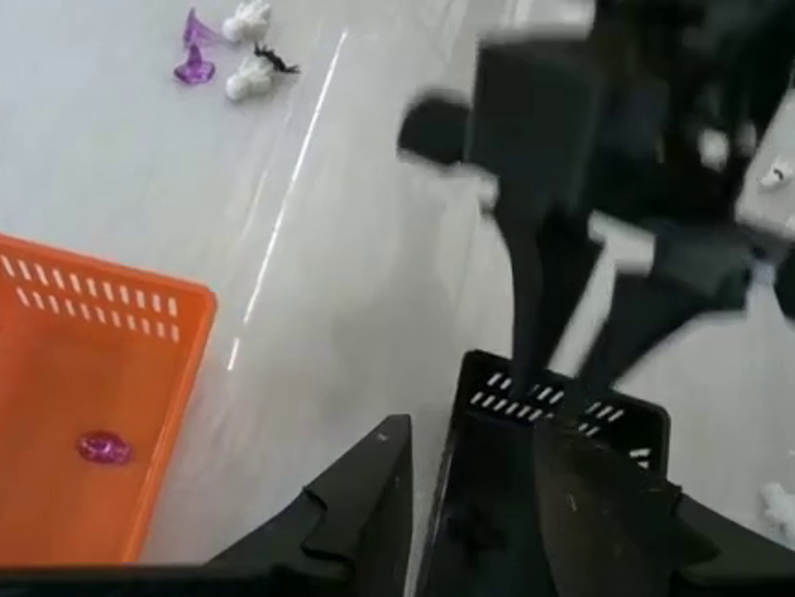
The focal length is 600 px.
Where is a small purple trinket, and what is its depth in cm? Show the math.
Position in the image: (106, 450)
Endpoints: (77, 441), (129, 454)
Size in pixels = sqrt((129 - 77)^2 + (454 - 441)^2) = 54 px
True size ≈ 2.4 cm
Distance from the camera = focal length * true size / size in pixels = 600 * 2.4 / 54 = 26.7 cm
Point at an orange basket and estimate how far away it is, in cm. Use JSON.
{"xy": [39, 344], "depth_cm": 28.7}
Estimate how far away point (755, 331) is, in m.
0.407
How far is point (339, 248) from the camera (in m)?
0.347
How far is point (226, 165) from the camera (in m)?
0.346
